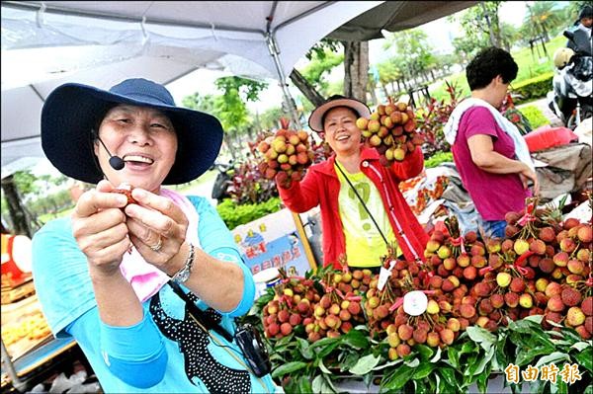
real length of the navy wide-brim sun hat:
0.3 m
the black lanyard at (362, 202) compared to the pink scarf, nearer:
the pink scarf
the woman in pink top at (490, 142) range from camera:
2.4 m
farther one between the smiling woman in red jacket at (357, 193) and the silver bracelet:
the smiling woman in red jacket
